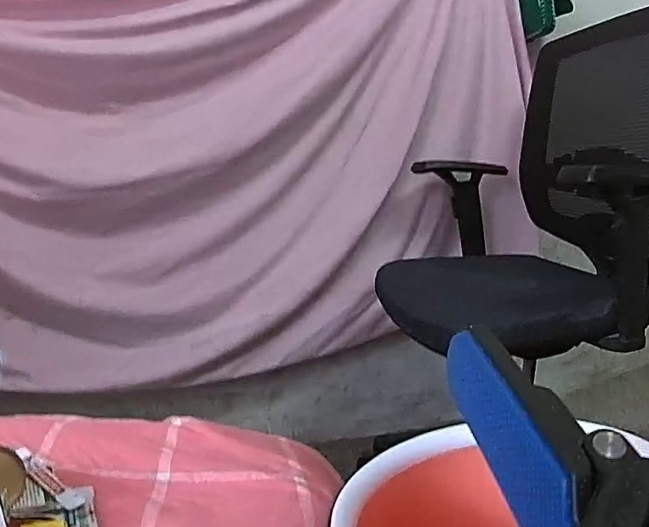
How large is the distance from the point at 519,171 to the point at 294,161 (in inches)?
20.33

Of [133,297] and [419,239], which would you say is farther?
[419,239]

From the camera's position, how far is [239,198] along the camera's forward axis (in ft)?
3.695

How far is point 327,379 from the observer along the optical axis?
4.268 feet

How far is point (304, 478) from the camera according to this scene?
394 mm

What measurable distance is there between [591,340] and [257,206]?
0.741 meters

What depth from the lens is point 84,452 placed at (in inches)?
15.14

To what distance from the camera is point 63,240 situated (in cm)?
104.7

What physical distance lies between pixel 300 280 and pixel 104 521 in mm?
875

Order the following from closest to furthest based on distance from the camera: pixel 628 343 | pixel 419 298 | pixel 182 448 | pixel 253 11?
pixel 182 448, pixel 628 343, pixel 419 298, pixel 253 11

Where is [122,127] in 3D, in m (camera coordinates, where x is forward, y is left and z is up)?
(1.054, 0.437, 0.294)

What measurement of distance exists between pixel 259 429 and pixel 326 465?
88.2 cm

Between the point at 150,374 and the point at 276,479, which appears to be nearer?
the point at 276,479

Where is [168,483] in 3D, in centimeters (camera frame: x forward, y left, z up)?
(35.6, 10.8, -16.8)

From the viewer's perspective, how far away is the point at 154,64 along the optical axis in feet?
3.408

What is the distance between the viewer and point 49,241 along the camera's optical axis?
1.037 metres

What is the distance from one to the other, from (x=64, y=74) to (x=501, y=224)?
1.069m

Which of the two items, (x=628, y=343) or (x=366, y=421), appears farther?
(x=366, y=421)

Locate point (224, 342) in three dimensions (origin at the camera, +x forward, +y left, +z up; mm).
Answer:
(1136, 217, -176)

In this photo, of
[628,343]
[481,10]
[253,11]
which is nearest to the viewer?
[628,343]

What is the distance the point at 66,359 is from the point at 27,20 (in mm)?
796

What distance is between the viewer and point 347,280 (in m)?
1.184

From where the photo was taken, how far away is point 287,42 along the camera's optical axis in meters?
1.108
